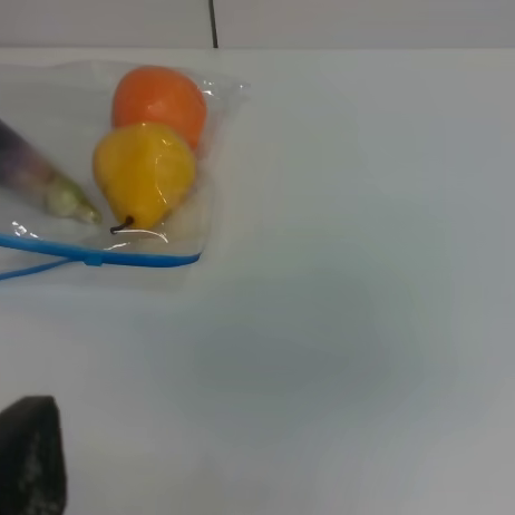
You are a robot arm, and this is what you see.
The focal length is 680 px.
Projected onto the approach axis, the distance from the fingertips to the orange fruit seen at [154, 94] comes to 43 centimeters.
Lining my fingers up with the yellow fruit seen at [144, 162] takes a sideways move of 9 centimeters left.
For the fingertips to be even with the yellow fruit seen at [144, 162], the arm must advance 37 centimeters.
